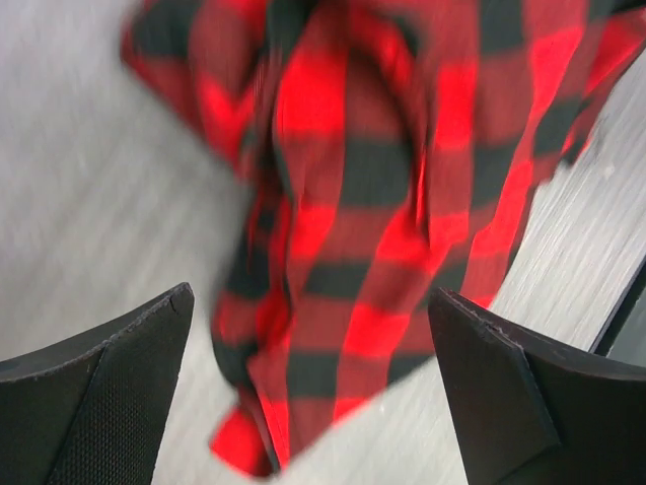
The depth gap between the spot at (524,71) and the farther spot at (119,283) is 3.9 cm.
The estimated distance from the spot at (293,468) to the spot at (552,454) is 26.1 cm.
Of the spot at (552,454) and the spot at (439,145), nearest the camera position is the spot at (552,454).
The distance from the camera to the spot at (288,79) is 18.7 cm.
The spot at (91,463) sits 8.1 cm from the camera.
